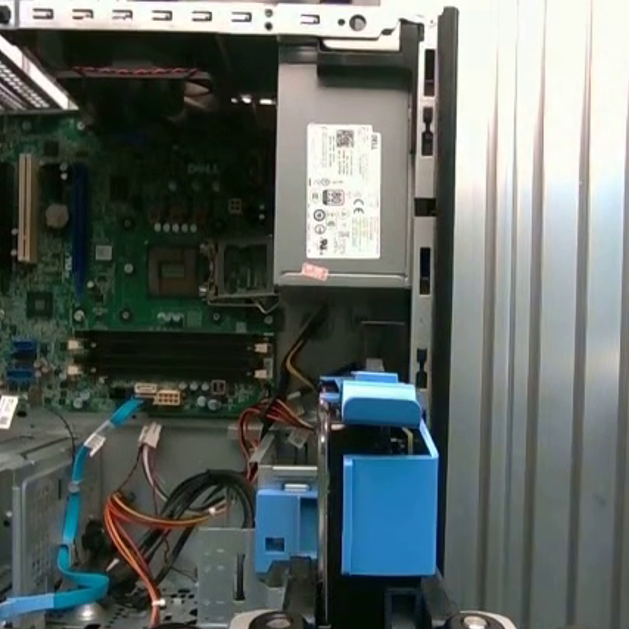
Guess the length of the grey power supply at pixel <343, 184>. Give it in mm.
Somewhere around 118 mm.

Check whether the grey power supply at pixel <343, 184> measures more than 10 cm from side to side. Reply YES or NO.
NO

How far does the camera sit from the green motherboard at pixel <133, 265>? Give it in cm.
Maybe 47.4 cm.

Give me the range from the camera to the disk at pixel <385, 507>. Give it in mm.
119 mm, roughly.

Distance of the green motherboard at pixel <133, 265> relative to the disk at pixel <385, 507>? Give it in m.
0.407 m

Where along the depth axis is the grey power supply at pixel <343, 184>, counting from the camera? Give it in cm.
33.5 cm, roughly.

